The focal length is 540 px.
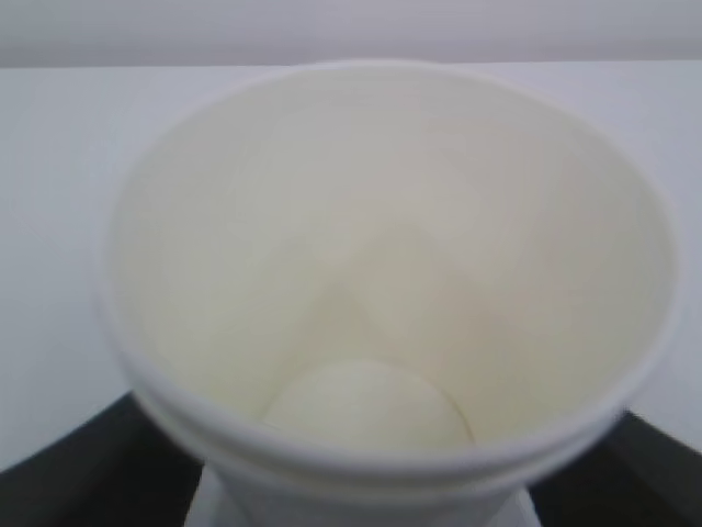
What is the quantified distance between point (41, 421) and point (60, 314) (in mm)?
35

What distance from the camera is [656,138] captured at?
0.799 feet

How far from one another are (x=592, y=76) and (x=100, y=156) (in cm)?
24.4

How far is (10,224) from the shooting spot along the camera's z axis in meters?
0.192

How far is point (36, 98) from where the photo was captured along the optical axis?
25.4cm

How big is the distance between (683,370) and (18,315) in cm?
19.6

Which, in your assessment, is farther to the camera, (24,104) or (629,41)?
(629,41)

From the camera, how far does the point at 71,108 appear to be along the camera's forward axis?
0.817ft

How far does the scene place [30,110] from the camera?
247mm

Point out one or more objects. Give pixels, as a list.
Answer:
- cup [384,276]

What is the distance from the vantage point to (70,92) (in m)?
0.259

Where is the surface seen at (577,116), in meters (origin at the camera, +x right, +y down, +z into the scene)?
(0.105, -0.060, 0.253)

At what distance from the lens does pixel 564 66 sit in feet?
0.961

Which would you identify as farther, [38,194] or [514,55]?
[514,55]

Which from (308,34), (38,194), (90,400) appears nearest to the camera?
(90,400)

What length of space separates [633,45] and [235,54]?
234 millimetres

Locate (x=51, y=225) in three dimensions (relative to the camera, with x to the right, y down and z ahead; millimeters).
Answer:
(-106, -7, 192)

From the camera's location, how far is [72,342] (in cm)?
15.8
